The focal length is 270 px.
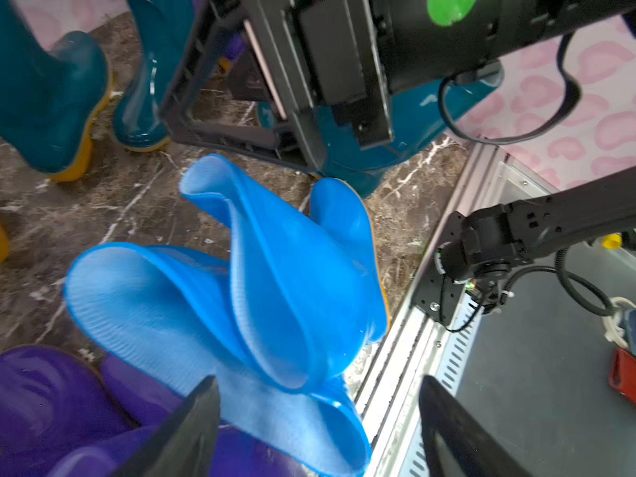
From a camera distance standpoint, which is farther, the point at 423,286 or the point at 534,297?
the point at 534,297

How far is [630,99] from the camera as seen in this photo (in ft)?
1.420

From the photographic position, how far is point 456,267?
1.383ft

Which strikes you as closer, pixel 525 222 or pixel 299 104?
pixel 299 104

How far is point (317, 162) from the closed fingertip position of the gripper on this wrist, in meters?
0.080

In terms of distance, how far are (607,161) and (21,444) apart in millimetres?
930

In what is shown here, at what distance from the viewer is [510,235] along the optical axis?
1.075ft

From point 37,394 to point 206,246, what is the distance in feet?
0.735

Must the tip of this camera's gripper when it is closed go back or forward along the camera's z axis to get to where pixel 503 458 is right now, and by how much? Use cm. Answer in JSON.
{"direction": "back", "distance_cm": 3.5}

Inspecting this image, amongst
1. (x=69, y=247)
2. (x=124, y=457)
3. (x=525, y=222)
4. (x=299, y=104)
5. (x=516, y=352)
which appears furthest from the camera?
(x=516, y=352)

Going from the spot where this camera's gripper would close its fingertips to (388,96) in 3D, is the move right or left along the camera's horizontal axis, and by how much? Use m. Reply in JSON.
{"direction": "right", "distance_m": 0.029}

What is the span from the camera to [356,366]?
1.281 ft

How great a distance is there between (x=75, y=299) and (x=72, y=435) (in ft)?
0.711

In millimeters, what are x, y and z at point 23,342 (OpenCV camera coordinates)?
(-354, 117, 318)

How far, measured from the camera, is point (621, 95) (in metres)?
0.437

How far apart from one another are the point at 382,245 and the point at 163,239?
0.346 m

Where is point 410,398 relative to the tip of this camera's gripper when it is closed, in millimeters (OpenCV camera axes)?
(135, 169, 295)

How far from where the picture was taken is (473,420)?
7.1 cm

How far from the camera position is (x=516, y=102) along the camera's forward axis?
0.528m

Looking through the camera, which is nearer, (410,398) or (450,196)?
(410,398)

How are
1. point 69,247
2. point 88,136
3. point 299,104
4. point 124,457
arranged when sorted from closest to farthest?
point 299,104 → point 124,457 → point 69,247 → point 88,136

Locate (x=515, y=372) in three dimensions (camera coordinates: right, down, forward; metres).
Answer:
(0.322, 0.204, 0.436)

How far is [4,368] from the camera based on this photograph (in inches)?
10.84

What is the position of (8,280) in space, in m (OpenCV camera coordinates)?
(-0.391, 0.049, 0.335)

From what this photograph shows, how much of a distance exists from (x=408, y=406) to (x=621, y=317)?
18.26 inches

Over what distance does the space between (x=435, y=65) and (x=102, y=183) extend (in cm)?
47.1

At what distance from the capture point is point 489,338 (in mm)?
447
